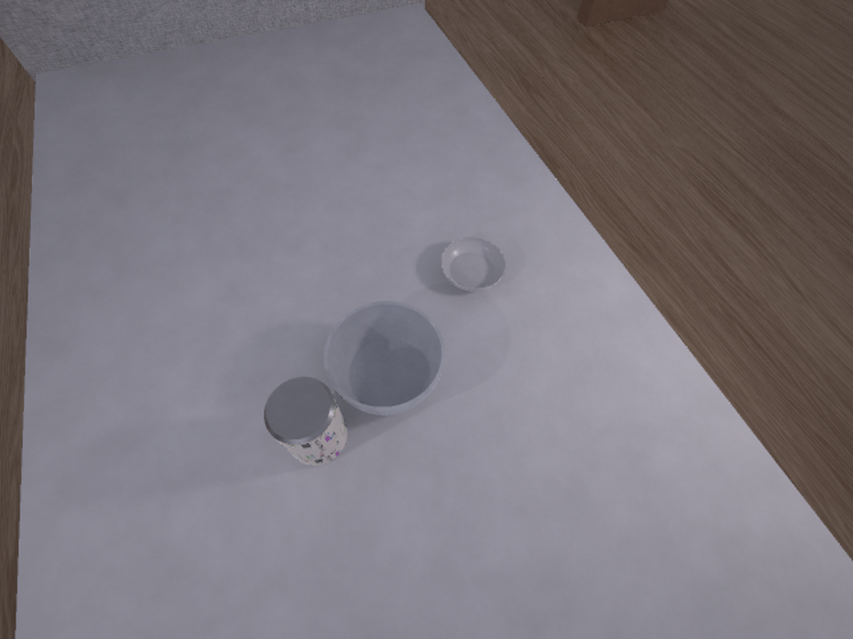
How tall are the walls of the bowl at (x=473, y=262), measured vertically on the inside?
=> 0.8 inches.
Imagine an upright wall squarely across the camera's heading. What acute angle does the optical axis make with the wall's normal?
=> 60°.
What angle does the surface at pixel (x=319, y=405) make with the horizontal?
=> 0°.
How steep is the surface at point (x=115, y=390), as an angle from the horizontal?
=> 0°.
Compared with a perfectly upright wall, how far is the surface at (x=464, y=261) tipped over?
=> 89°.
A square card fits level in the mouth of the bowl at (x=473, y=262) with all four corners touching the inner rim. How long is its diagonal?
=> 3.8 inches.
